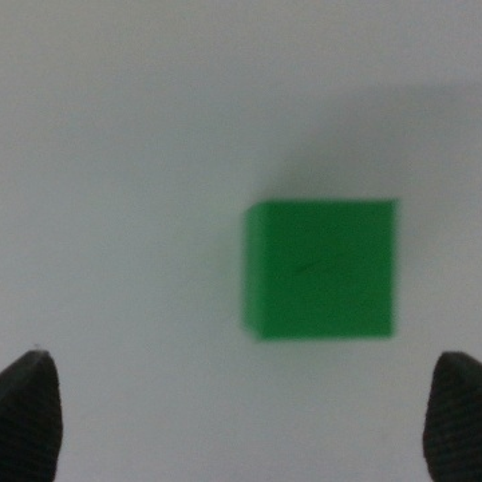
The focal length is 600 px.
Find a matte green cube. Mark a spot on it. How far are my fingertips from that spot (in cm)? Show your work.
Where the fingertips would meet: pixel (242, 401), depth: about 11.9 cm
Matte green cube: pixel (317, 241), depth: about 21.5 cm
Forward = object depth - fingertip depth = 21.5 - 11.9 = 9.6 cm
Right of the fingertips: about 3.2 cm
Down from the fingertips: about -3.1 cm
Distance = sqrt(forward^2 + right^2 + down^2) = sqrt(9.6^2 + 3.2^2 + (-3.1)^2) = 10.6 cm
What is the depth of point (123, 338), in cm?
26.1
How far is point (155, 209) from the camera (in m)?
0.264
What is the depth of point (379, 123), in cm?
27.3
